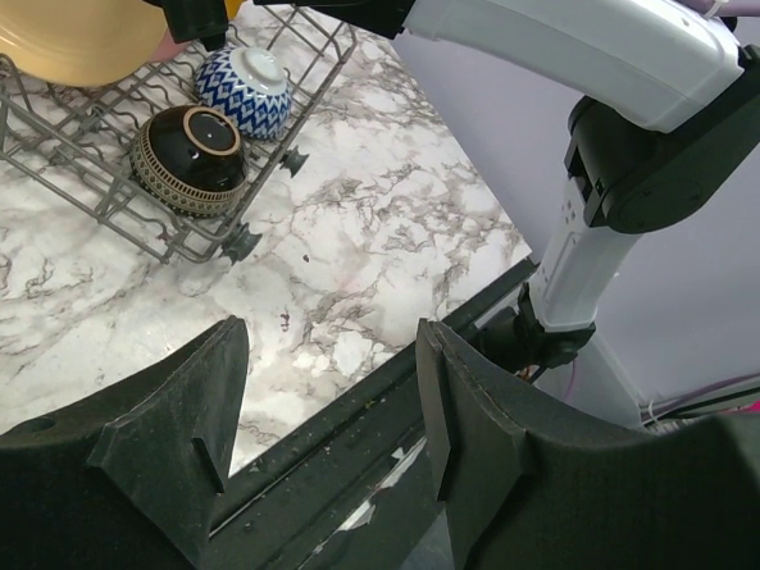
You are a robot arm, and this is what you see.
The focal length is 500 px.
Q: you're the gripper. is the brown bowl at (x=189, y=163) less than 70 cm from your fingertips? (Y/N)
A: Y
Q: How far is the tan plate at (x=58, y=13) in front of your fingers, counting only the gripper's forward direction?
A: It's 31.4 cm.
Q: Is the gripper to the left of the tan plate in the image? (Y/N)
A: N
